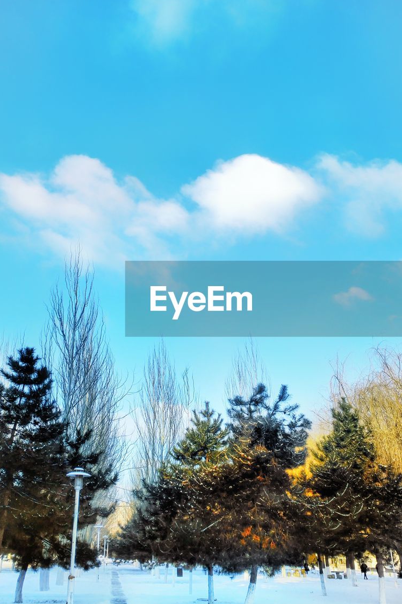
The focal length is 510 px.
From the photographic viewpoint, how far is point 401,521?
21.1 m

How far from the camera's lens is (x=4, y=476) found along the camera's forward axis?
16.8 meters

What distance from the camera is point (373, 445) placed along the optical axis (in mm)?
26439

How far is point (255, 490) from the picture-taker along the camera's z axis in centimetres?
1609

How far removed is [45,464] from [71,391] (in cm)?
1044

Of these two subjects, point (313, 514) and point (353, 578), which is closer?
point (313, 514)

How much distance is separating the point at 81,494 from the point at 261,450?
7.41m

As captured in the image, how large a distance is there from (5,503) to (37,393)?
371 cm

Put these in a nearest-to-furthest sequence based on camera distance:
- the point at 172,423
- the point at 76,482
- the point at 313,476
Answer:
the point at 76,482, the point at 313,476, the point at 172,423

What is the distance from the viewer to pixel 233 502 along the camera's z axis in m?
16.3

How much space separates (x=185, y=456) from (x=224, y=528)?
8.99 m

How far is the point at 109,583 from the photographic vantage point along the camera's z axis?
3544 cm

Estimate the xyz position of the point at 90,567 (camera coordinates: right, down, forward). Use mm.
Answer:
(-4432, 10614, 20488)

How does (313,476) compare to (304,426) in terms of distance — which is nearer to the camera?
(304,426)

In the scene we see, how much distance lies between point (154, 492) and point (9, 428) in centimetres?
1078

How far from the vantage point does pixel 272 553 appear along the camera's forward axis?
15979mm

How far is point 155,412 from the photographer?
121 feet

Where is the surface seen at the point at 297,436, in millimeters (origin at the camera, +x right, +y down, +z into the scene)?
(3176, 4457, 16980)

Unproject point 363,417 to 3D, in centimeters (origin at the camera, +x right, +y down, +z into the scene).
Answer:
(908, 645, 2886)

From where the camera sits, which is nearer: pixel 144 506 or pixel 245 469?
pixel 245 469

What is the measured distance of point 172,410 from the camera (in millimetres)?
36773

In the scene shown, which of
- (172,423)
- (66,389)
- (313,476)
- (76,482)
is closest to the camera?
(76,482)

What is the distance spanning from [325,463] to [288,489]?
33.5ft
